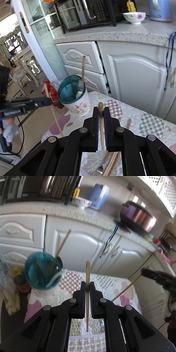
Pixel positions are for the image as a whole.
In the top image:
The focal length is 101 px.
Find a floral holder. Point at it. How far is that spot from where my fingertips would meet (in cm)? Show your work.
Where the fingertips would meet: pixel (100, 112), depth ≈ 12.9 cm
Floral holder: pixel (80, 107), depth ≈ 37.3 cm
Forward = object depth − fingertip depth = 37.3 − 12.9 = 24.4 cm
Right of the fingertips ≈ -7.3 cm
Down from the fingertips ≈ 5.1 cm
Distance = √(forward² + right² + down²) = √(24.4² + (-7.3)² + 5.1²) = 26.0 cm
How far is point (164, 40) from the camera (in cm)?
26.1
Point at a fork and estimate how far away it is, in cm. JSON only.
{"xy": [100, 170], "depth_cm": 23.5}
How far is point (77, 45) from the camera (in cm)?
58.8
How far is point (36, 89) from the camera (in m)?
1.739
